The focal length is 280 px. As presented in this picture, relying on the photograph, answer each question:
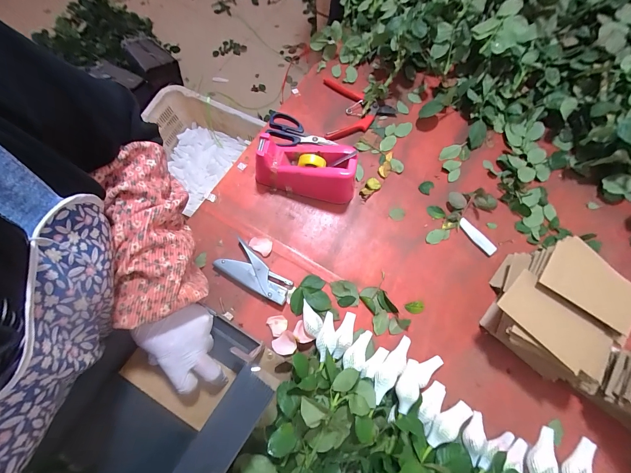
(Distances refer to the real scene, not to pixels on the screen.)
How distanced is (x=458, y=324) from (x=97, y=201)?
58.8 cm

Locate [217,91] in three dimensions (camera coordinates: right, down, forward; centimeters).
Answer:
(-59.3, -87.4, 171.3)

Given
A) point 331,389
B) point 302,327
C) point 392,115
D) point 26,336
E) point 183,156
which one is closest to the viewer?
point 26,336

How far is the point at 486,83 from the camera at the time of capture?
633 mm

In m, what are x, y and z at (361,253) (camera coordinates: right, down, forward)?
(0.095, 0.034, 0.583)

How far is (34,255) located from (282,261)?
0.388 m

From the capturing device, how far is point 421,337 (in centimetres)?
53.3

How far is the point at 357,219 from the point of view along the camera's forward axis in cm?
60.3

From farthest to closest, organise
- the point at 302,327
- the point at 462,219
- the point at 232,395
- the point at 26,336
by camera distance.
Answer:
1. the point at 462,219
2. the point at 302,327
3. the point at 232,395
4. the point at 26,336

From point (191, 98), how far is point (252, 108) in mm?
581

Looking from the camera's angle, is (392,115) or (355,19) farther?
(355,19)

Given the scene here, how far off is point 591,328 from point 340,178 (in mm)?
457

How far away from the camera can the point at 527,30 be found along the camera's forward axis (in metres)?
0.607

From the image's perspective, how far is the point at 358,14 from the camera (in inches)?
28.16

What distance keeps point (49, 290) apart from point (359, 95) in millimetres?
662

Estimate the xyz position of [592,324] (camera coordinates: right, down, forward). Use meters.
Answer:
(0.420, 0.133, 0.431)

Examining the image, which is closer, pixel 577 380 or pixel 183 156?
pixel 577 380

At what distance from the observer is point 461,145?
2.114 feet

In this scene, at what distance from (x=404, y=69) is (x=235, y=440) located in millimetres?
800

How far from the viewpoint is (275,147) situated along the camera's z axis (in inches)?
21.70

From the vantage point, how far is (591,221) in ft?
1.985

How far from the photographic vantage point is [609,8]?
603mm

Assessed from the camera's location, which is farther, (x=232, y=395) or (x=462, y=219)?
(x=462, y=219)
